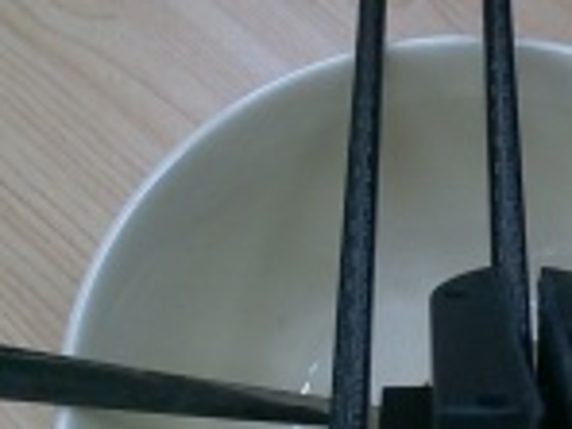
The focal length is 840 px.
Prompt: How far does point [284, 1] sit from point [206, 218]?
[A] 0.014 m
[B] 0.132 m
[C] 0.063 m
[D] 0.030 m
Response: B

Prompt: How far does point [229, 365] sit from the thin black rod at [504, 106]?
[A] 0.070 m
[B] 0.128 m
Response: A

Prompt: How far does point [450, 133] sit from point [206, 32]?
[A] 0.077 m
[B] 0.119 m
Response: B

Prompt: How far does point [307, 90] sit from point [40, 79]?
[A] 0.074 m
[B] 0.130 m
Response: B

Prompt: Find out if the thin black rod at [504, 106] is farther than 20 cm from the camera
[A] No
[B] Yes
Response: A

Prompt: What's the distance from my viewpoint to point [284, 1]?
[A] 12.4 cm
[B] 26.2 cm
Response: B

